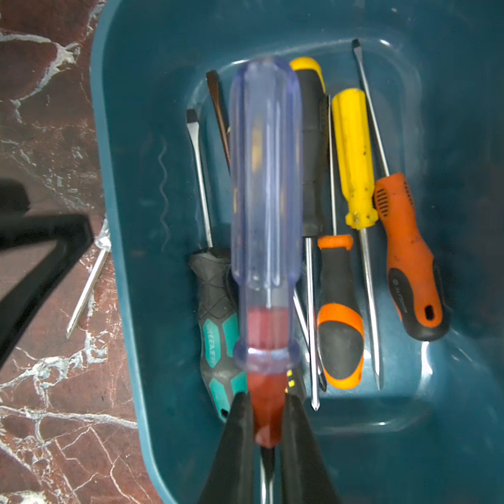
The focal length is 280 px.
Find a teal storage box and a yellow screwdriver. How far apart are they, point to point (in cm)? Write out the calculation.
Teal storage box: pixel (440, 438), depth ≈ 15.1 cm
Yellow screwdriver: pixel (351, 123), depth ≈ 14.8 cm
Difference across the image ≈ 16.3 cm
Depth difference = 15.1 - 14.8 = 0.3 cm
Distance = sqrt(difference across the image^2 + depth difference^2) = sqrt(16.3^2 + 0.3^2) = 16.3 cm
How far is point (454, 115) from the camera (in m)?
0.13
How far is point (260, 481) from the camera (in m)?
0.07
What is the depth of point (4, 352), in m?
0.10
